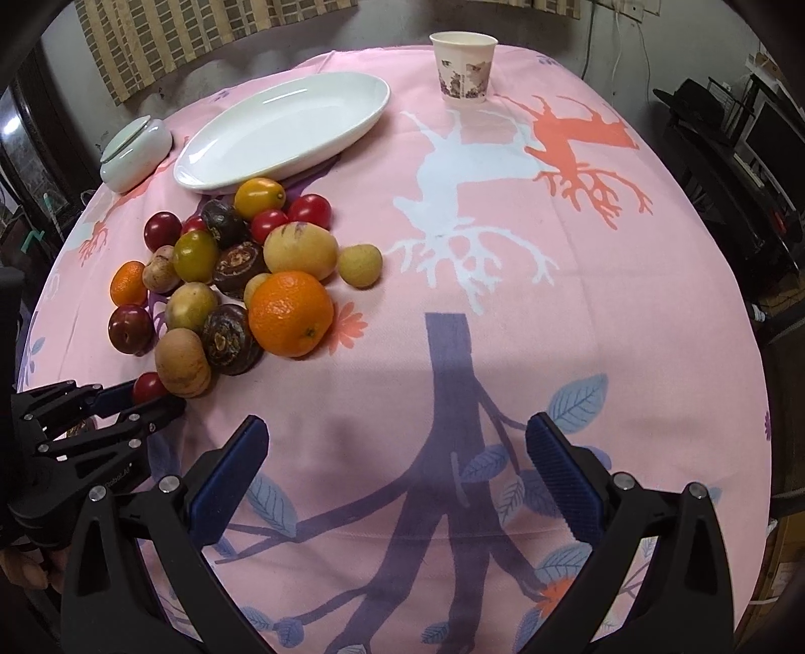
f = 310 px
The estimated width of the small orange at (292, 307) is 4.6 cm.
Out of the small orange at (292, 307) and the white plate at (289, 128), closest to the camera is the small orange.
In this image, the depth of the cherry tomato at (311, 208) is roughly 19.5 cm.
